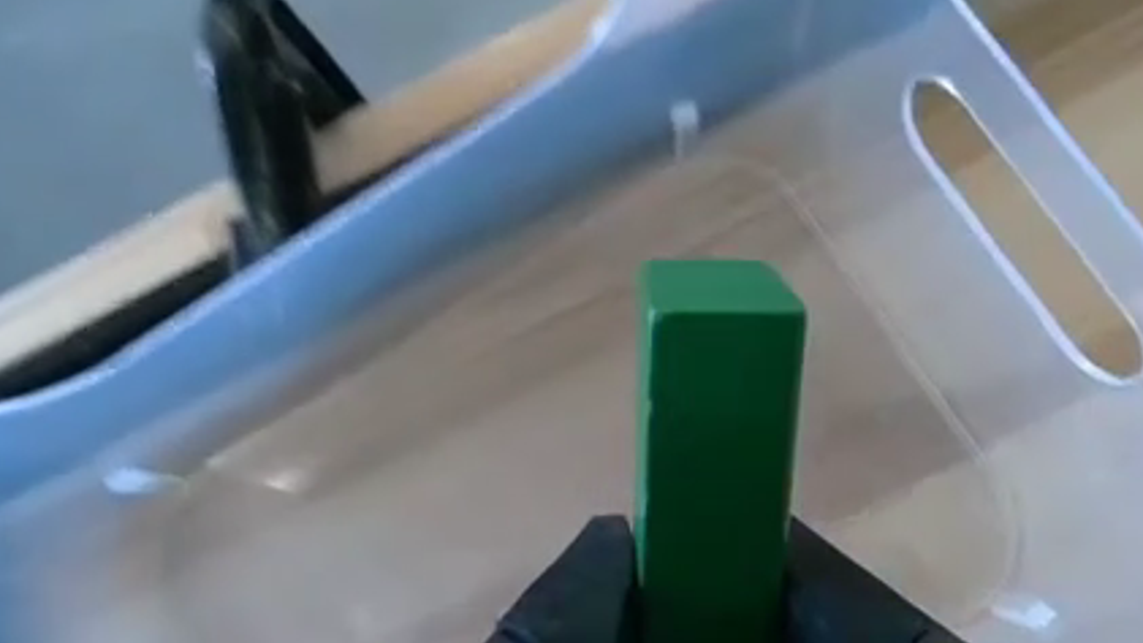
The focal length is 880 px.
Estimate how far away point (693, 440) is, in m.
0.08
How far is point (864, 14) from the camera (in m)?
0.20
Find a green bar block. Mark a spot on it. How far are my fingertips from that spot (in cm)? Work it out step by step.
Where the fingertips would meet: pixel (695, 564), depth: about 11.0 cm
Green bar block: pixel (726, 318), depth: about 7.7 cm
Ahead = object depth - fingertip depth = 7.7 - 11.0 = -3.3 cm
Right of the fingertips: about 0.0 cm
Down from the fingertips: about -2.7 cm
Distance = sqrt(ahead^2 + right^2 + down^2) = sqrt((-3.3)^2 + 0.0^2 + (-2.7)^2) = 4.3 cm
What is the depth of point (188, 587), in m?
0.21
